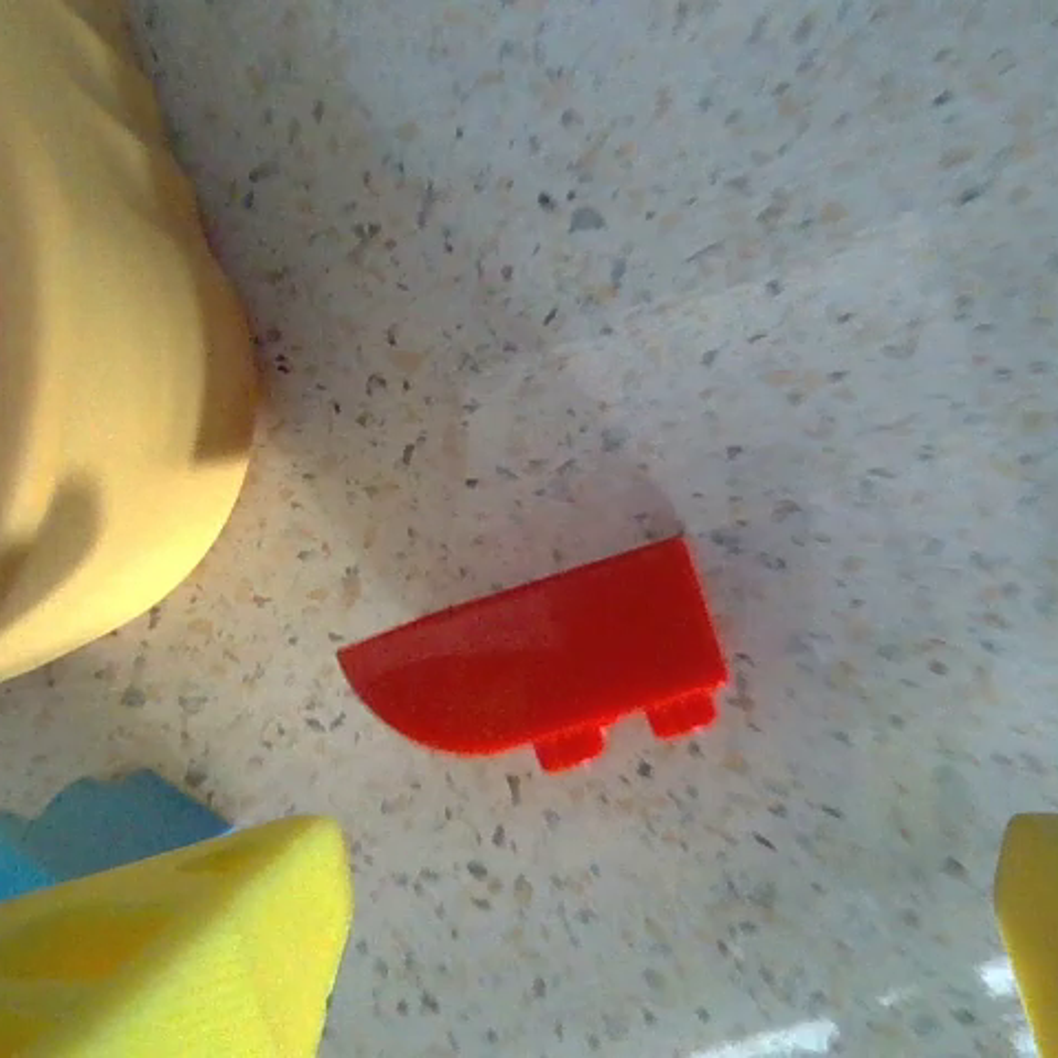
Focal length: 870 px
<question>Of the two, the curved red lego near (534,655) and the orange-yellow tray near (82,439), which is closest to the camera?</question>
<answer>orange-yellow tray</answer>
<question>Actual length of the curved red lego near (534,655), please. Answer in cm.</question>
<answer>4</answer>
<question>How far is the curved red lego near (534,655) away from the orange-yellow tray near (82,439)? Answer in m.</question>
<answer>0.05</answer>
